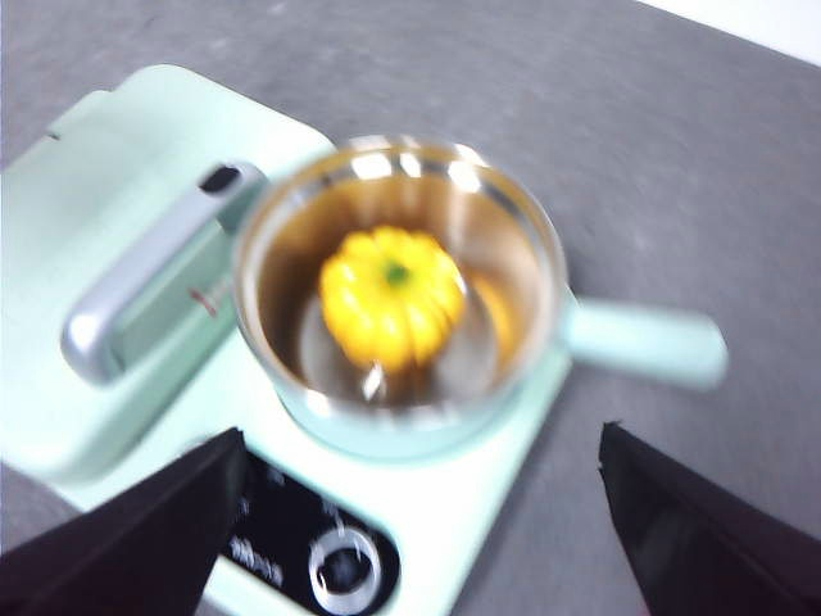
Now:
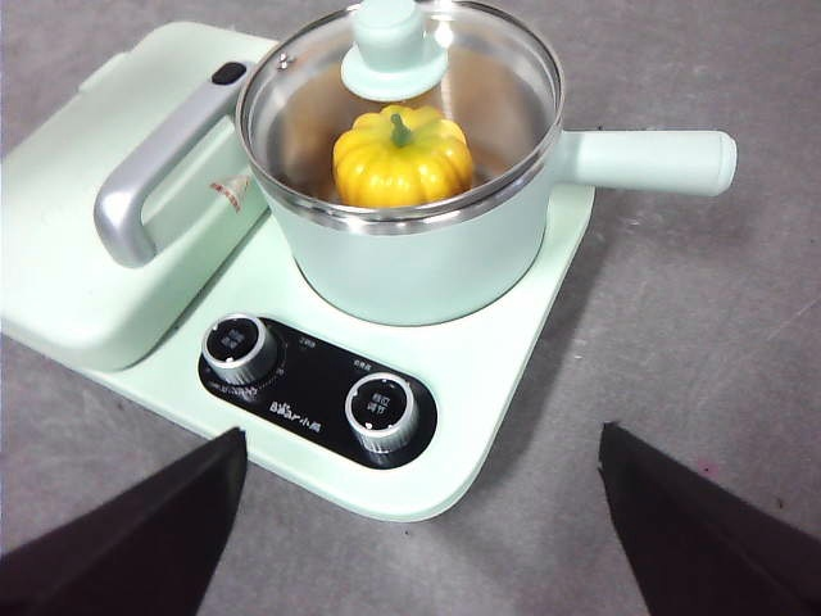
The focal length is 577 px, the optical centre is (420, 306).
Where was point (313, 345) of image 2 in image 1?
[282, 484]
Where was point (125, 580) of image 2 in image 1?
on the gripper
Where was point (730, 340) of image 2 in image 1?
hidden
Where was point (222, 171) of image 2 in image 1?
[204, 275]
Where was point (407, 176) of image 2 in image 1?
[396, 320]
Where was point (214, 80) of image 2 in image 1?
[202, 186]
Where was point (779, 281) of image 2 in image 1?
[740, 428]
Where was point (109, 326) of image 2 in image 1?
[69, 451]
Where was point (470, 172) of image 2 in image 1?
[459, 314]
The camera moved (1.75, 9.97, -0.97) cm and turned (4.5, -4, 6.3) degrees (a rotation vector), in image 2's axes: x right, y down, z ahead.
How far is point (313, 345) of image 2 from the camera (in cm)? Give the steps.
Same point in image 1: (282, 484)
Lens distortion: small
With the camera's turn undone = (282, 484) rotated by (-4.5, 4, -6.3) degrees = (344, 544)
Shift in y = 544 - 345 = 199 px
Pixels from centre = 544 - 306 = 238 px
Depth = (focal length * move down - pixels from centre * move ahead) / shift = (577 * 9.97 - 238 * (-0.97)) / 199 = (5752.69 - (-230.86)) / 199 = 5983.55 / 199 = 30.1 cm
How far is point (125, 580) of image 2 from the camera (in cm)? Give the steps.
Same point in image 1: it moves with the camera, so can't triangulate
Depth by eye: about 8.2 cm
